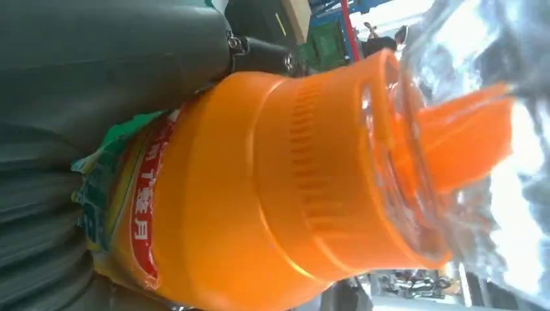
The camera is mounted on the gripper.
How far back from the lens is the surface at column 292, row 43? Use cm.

Around 84.5 centimeters.

